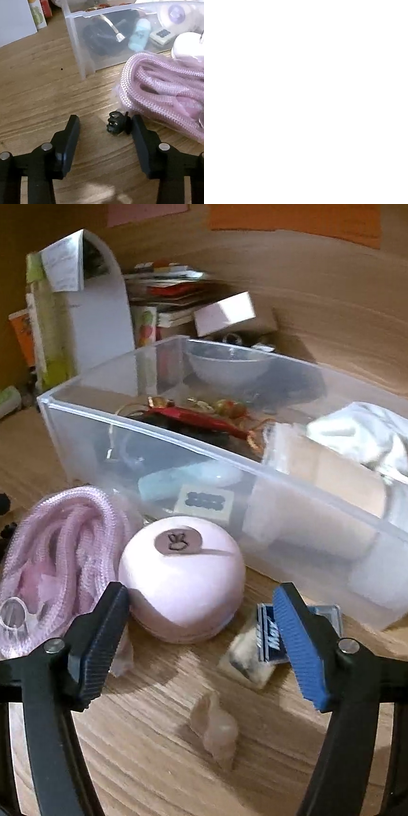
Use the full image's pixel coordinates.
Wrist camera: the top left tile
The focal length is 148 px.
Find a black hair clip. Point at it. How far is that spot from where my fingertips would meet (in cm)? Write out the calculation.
Where the fingertips would meet: at (105, 119), depth ~ 13.1 cm
Black hair clip: at (116, 124), depth ~ 11.6 cm
Ahead = object depth - fingertip depth = 11.6 - 13.1 = -1.5 cm
Right of the fingertips ~ 1.0 cm
Down from the fingertips ~ 0.0 cm
Distance = sqrt(ahead**2 + right**2 + down**2) = sqrt((-1.5)**2 + 1.0**2 + 0.0**2) = 1.8 cm
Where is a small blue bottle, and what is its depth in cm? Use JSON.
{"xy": [139, 34], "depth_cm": 14.6}
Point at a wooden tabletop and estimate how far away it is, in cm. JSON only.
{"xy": [22, 99], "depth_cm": 15.1}
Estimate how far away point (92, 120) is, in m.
0.133
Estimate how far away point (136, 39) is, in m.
0.150
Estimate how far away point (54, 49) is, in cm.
20.3
